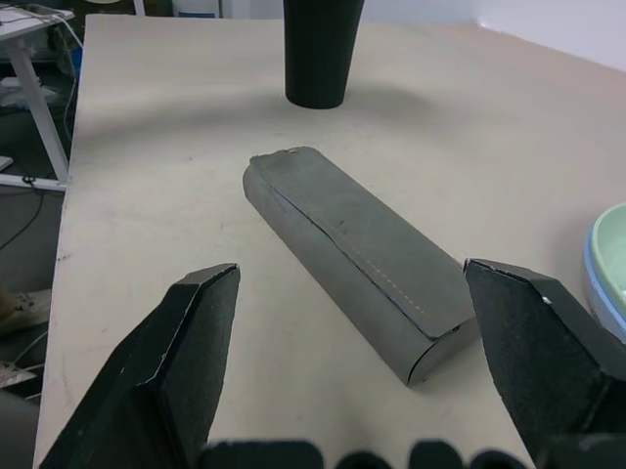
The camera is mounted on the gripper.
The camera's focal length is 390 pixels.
Can you tell how far pixel 202,319 is from the camera?
Options: 0.126 m | 0.075 m | 0.350 m | 0.210 m
Answer: 0.075 m
Check: pixel 149,169 nearer than 0.6 m to camera?
Options: Yes | No
Answer: Yes
In this picture, how far from the camera is pixel 305,338?
Options: 0.097 m | 0.306 m | 0.172 m
Answer: 0.172 m
Give me the depth of pixel 164,163.
Options: 0.282 m | 0.190 m
Answer: 0.282 m
camera to pixel 211,348 distance pls
Options: 0.175 m | 0.080 m
Answer: 0.080 m
